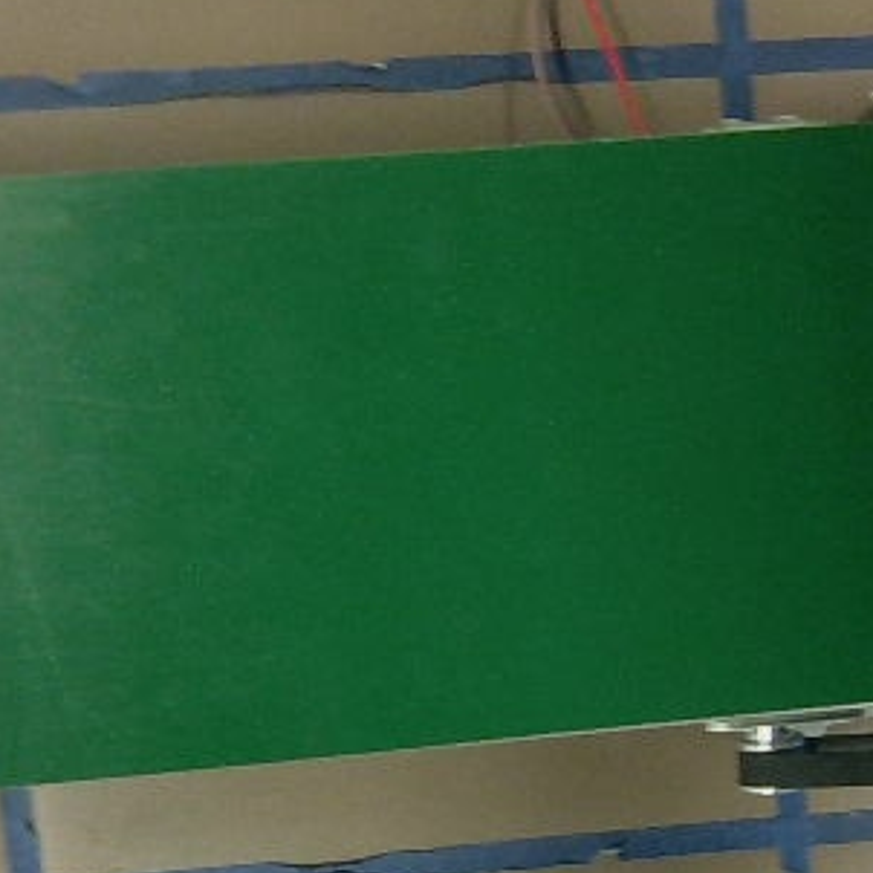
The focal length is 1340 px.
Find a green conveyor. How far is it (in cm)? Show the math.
Position in the image: (137, 472)
Endpoints: (358, 161), (399, 746)
Apparent size = √((399 − 358)² + (746 − 161)²) = 586 px
Real size ≈ 14.7 cm
Depth = focal length × real size ÷ apparent size = 1340 × 14.7 ÷ 586 = 33.6 cm
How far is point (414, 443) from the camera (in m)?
0.341
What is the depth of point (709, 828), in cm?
42.8
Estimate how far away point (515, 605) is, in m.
0.344
